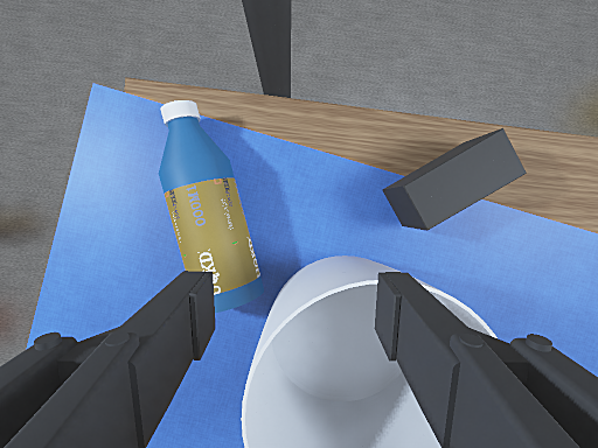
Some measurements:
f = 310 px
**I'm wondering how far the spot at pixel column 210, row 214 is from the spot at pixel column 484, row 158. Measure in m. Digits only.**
0.224

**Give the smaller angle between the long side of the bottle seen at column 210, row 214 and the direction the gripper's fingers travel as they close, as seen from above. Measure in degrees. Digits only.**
75

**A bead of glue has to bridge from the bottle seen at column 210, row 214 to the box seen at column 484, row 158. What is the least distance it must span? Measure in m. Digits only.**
0.134

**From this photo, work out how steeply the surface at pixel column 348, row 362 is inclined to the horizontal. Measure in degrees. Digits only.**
0

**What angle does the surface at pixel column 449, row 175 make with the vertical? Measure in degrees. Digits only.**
90

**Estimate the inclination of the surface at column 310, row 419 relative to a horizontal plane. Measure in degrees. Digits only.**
86

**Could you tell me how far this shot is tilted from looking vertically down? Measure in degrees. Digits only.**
4

